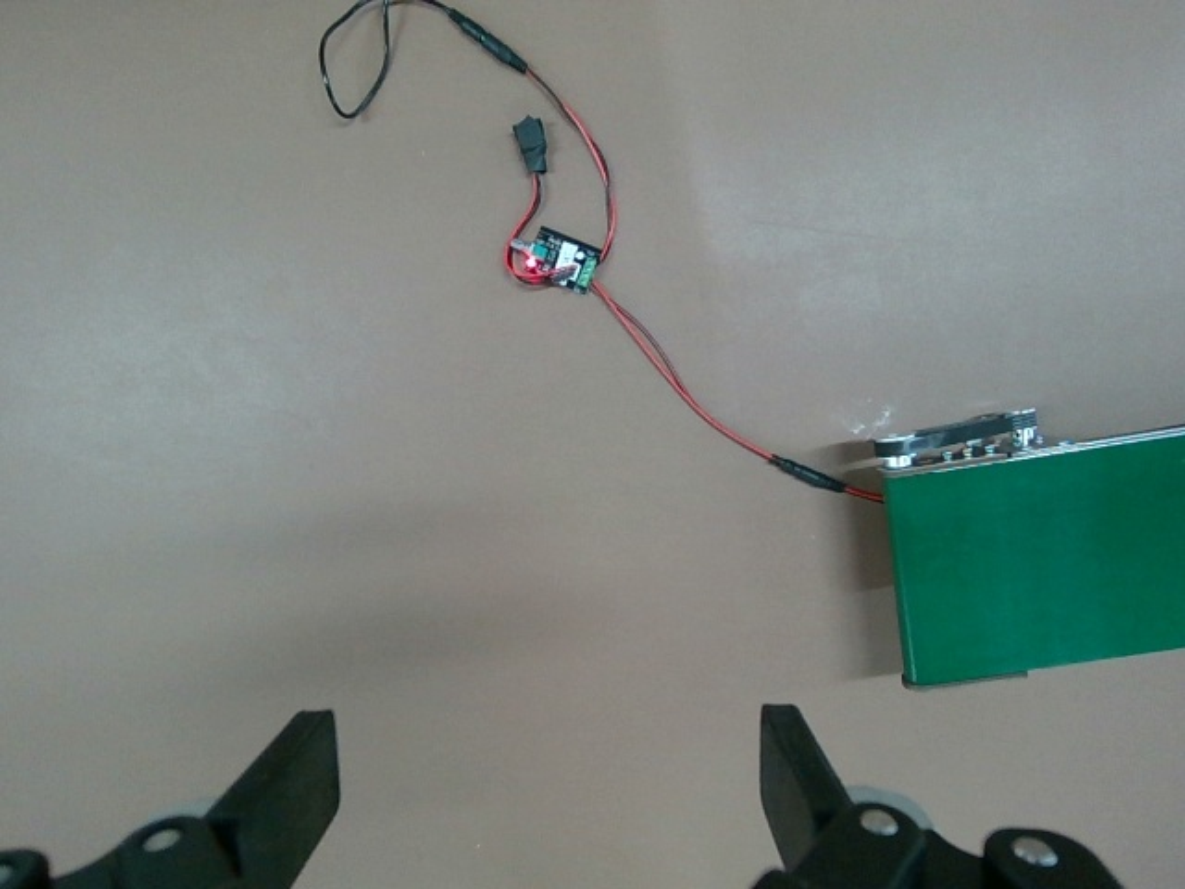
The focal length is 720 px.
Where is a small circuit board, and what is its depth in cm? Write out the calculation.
Position in the image: (558, 250)
Edge pixels: (529, 246), (593, 272)
Span in pixels = sqrt((593 - 529)^2 + (272 - 246)^2) = 69 px
Actual span: about 5.0 cm
Depth = focal length * actual span / span in pixels = 720 * 5.0 / 69 = 52.2 cm
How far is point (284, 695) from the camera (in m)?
0.583
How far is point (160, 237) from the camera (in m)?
0.541
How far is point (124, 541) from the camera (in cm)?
57.1
